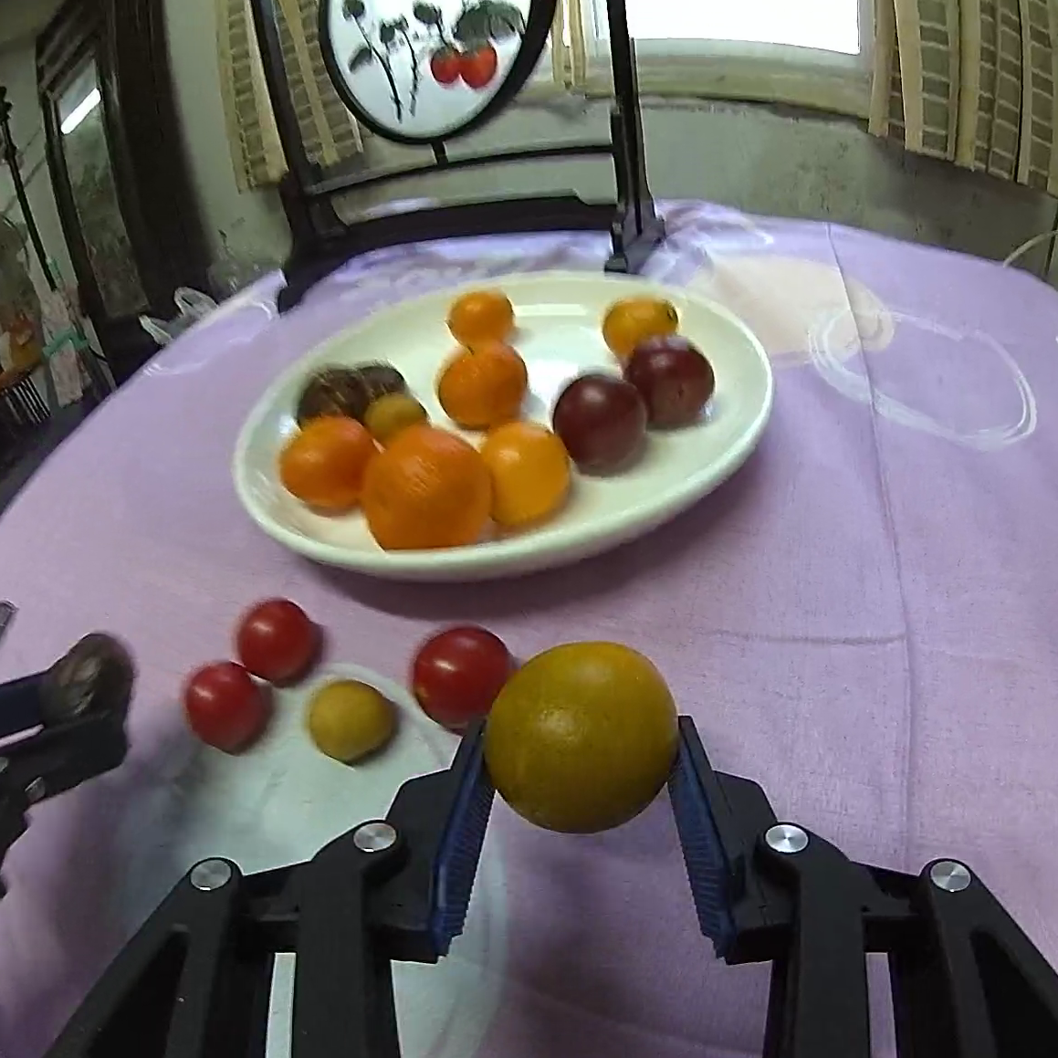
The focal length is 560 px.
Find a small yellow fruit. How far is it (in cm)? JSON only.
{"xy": [349, 719], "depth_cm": 15.7}
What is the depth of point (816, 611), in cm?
18.7
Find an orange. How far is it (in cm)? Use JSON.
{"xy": [430, 489], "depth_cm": 17.0}
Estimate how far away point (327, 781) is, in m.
0.16
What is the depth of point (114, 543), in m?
0.26
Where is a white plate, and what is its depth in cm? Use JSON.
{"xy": [557, 308], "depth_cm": 32.2}
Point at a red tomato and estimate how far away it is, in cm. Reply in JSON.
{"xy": [460, 670], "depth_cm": 15.7}
